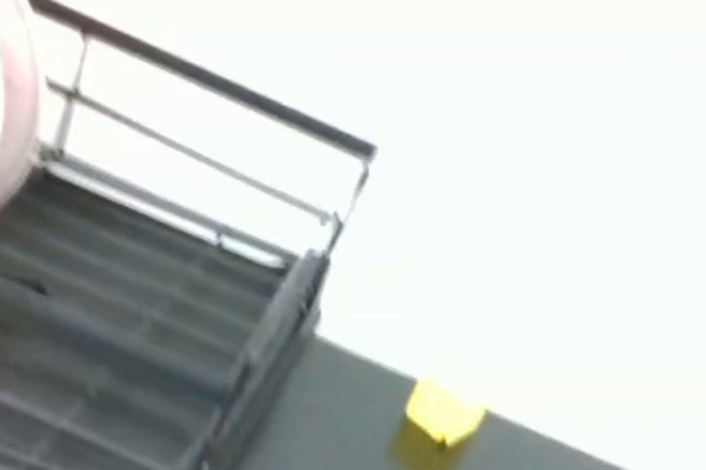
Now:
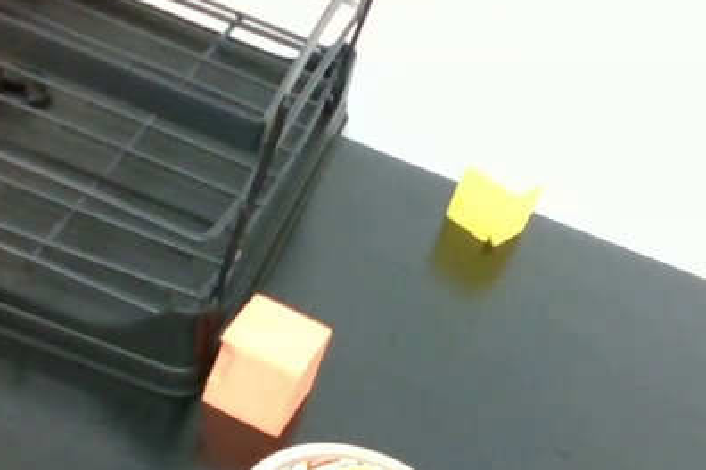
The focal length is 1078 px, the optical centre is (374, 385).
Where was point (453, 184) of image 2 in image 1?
[413, 382]
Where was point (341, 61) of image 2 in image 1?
[315, 274]
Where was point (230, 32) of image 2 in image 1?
[217, 241]
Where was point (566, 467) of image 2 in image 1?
out of view
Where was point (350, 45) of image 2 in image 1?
[325, 256]
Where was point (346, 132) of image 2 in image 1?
[319, 328]
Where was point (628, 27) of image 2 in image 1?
[571, 255]
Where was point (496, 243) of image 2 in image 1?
[449, 443]
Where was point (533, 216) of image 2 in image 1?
[487, 414]
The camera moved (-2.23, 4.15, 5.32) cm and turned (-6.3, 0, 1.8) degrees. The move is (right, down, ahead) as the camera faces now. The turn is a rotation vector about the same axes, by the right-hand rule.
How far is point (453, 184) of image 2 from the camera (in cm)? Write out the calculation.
Match in image 1: (413, 382)
Lens distortion: small
Corrected for the turn = (413, 382) rotated by (6.3, 0, -1.8) degrees = (411, 262)
Disparity in y = 262 - 184 = 78 px
Pixels from centre = 262 - 385 = -123 px
Depth = (focal length * move down - pixels from centre * move ahead) / disparity = (1078 * 4.15 - (-123) * 5.32) / 78 = (4473.7 - (-654.36)) / 78 = 5128.06 / 78 = 65.7 cm
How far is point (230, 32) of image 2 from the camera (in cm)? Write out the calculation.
Match in image 1: (217, 241)
Lens distortion: small
Corrected for the turn = (217, 241) rotated by (6.3, 0, -1.8) degrees = (207, 123)
Disparity in y = 123 - 32 = 91 px
Pixels from centre = 123 - 385 = -262 px
Depth = (focal length * move down - pixels from centre * move ahead) / disparity = (1078 * 4.15 - (-262) * 5.32) / 91 = (4473.7 - (-1393.84)) / 91 = 5867.54 / 91 = 64.5 cm
